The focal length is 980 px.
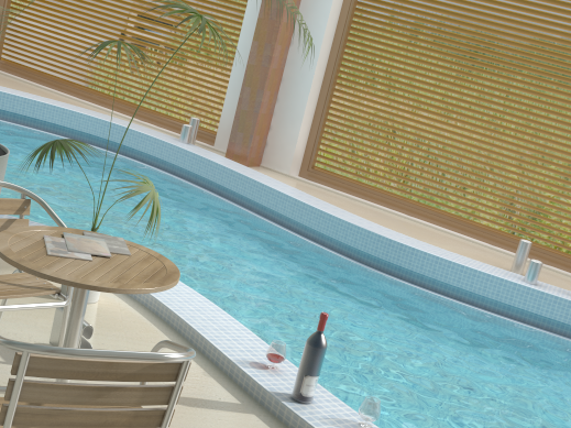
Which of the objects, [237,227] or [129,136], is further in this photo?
[129,136]

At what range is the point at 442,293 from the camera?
8524mm

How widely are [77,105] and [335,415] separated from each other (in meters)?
8.44

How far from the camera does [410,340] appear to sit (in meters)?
6.99

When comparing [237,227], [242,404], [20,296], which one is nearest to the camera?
[20,296]

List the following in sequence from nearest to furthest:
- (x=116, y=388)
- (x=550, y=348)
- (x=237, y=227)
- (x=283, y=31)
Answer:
(x=116, y=388), (x=550, y=348), (x=237, y=227), (x=283, y=31)

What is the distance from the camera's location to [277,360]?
4.79 m

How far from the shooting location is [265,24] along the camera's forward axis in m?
10.6

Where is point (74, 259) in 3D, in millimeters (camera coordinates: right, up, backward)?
(-782, -169, -3645)

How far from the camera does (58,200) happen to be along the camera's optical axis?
840 cm

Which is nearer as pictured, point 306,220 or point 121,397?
point 121,397

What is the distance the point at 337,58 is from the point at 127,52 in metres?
5.59

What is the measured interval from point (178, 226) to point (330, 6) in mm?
3345

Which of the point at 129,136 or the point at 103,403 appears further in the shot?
the point at 129,136

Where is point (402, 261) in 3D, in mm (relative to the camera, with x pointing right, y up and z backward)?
(1031, -419, -8576)

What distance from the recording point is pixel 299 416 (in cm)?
435

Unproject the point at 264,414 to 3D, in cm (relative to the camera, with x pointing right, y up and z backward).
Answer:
(-10, -92, -447)

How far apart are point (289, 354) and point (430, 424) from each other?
3.38ft

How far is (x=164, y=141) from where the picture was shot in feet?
35.0

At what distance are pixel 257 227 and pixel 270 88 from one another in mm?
2076

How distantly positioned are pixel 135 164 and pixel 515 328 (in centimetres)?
471

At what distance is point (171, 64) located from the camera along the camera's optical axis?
12.2m

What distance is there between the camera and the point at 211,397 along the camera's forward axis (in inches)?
178
